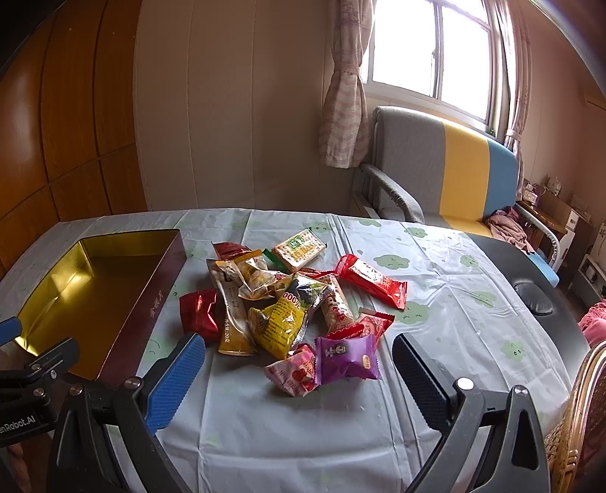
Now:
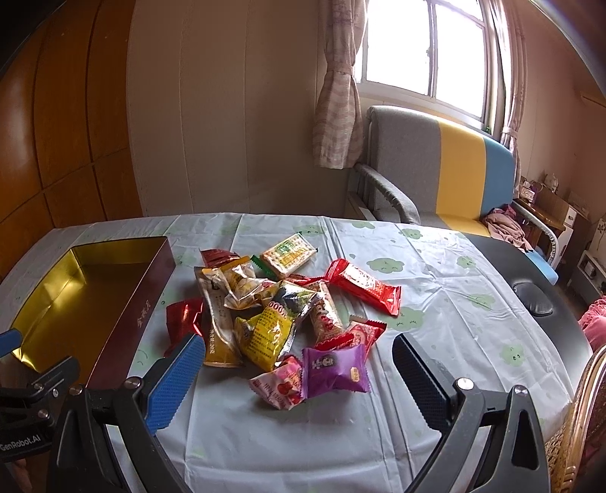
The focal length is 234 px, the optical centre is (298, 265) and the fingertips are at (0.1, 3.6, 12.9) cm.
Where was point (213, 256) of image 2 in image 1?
[226, 249]
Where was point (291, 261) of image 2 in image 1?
[301, 256]
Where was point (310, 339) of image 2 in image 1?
[322, 330]
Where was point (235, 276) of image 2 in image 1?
[249, 268]
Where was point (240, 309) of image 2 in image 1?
[254, 300]
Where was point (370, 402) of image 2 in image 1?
[379, 390]
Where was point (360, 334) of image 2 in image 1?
[370, 325]
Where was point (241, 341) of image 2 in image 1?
[255, 330]
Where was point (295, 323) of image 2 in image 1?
[307, 314]
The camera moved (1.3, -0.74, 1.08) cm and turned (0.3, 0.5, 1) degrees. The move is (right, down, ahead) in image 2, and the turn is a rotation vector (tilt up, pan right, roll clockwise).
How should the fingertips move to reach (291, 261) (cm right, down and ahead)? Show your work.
Same point in image 1: (301, 256)
Lens distortion: small
With the camera's turn undone = (301, 256) rotated by (-0.3, -0.5, -1) degrees = (299, 257)
Parallax in x = 299 - 291 = 8 px, too small to triangulate
Depth: about 34.8 cm
Right of the camera = (x - centre x) * depth / focal length = (291 - 298) * 34.8 / 234 = -1.0 cm
Down from the camera = (y - centre y) * depth / focal length = (261 - 265) * 34.8 / 234 = -0.6 cm
From the fingertips = (right, down, depth) - fingertips = (-1.0, -0.6, 34.8) - (0.1, 3.6, 12.9) = (-1.1, -4.2, 21.9) cm
Between the fingers? no
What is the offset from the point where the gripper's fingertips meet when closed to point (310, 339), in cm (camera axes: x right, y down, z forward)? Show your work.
Same point in image 1: (322, 330)
Lens distortion: small
With the camera's turn undone = (322, 330) rotated by (-0.3, -0.5, -1) degrees = (321, 331)
Parallax in x = 321 - 310 = 11 px
Pixels from centre = 321 - 298 = 23 px
Depth = (focal length * move right - pixels from centre * move ahead) / parallax = (234 * 1.3 - 23 * 1.08) / 11 = (304.2 - 24.84) / 11 = 279.36 / 11 = 25.4 cm
Right of the camera: about 1.4 cm
Down from the camera: about 8.4 cm
From the fingertips = (right, down, depth) - fingertips = (1.4, 8.4, 25.4) - (0.1, 3.6, 12.9) = (1.3, 4.8, 12.5) cm
Between the fingers? no
